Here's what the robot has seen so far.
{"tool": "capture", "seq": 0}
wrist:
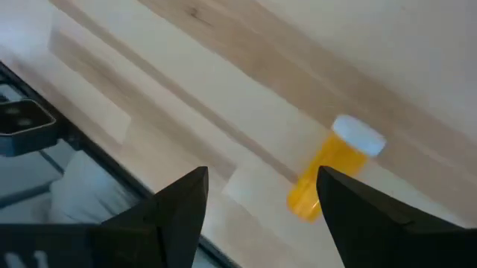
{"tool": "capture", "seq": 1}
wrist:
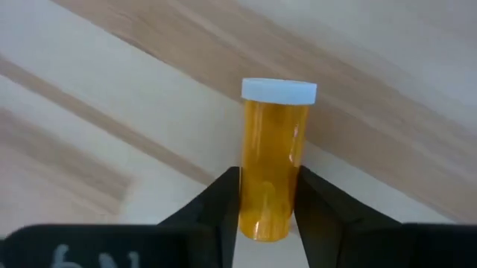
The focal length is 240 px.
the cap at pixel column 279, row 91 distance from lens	7.7 cm
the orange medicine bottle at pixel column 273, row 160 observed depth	8.6 cm
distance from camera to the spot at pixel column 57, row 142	12.5 cm
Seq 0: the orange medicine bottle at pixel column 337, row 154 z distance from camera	13.7 cm
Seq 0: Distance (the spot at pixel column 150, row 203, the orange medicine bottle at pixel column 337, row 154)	10.7 cm
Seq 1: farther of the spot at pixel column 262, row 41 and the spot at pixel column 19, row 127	The spot at pixel column 19, row 127
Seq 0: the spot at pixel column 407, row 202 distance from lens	14.3 cm
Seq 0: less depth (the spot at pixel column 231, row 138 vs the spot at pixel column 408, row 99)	The spot at pixel column 408, row 99
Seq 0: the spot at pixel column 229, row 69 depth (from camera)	15.8 cm
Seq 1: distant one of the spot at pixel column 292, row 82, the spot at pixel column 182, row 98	The spot at pixel column 182, row 98
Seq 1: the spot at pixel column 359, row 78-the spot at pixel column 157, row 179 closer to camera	The spot at pixel column 359, row 78
